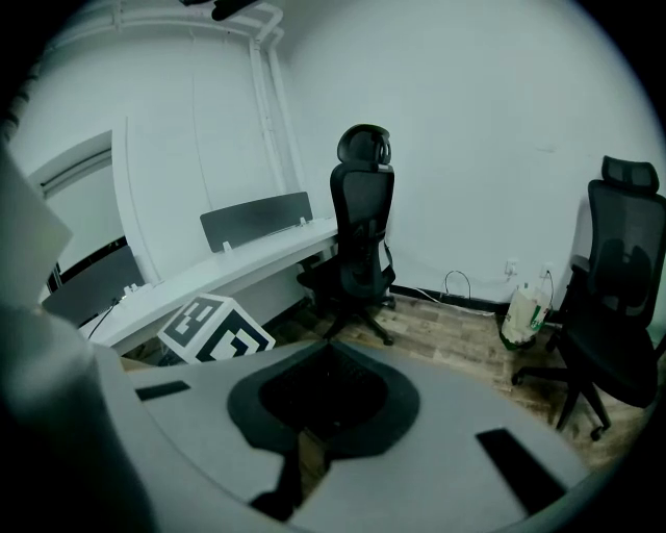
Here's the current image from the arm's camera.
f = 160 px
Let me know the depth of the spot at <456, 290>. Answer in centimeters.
97.4 centimeters

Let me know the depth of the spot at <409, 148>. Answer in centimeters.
80.2 centimeters

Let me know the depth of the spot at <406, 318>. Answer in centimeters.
106.7 centimeters

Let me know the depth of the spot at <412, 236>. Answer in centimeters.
104.8 centimeters

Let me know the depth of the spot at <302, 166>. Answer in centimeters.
122.7 centimeters

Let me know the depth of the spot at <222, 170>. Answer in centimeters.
85.4 centimeters

